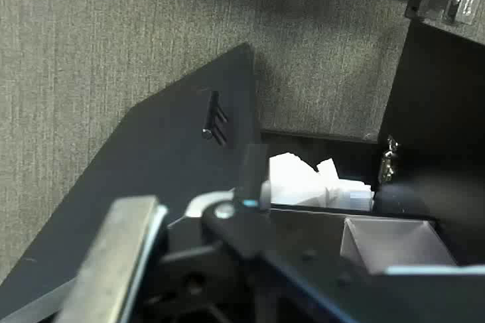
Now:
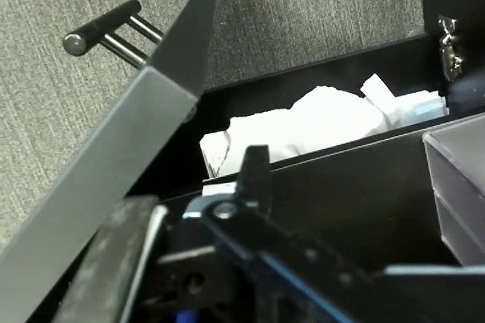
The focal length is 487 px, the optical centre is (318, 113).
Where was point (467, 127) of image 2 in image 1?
[374, 223]
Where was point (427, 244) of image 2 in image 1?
hidden
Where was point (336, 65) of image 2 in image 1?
[307, 141]
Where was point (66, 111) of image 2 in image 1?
[92, 97]
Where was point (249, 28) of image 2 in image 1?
[254, 88]
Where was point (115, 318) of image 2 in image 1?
on the gripper
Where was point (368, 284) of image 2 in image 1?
on the gripper
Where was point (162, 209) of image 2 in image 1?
on the gripper
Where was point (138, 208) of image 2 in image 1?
on the gripper
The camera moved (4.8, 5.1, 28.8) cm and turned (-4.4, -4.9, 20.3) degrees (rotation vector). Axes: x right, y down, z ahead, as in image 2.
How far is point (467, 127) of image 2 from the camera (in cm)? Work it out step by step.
Match in image 1: (374, 223)
Lens distortion: small
With the camera's turn undone = (374, 223) rotated by (4.4, 4.9, -20.3) degrees = (443, 153)
Disparity in y = 153 − 127 = 26 px
Pixels from centre = 153 − 113 = 40 px
Depth = (focal length × move down − pixels from centre × move ahead) ÷ disparity = (487 × 5.1 − 40 × 28.8) ÷ 26 = (2483.7 − 1152) ÷ 26 = 1331.7 ÷ 26 = 51.2 cm
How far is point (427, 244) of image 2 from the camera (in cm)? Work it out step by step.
Match in image 1: hidden, so can't triangulate
Depth by eye ≈ 57.1 cm
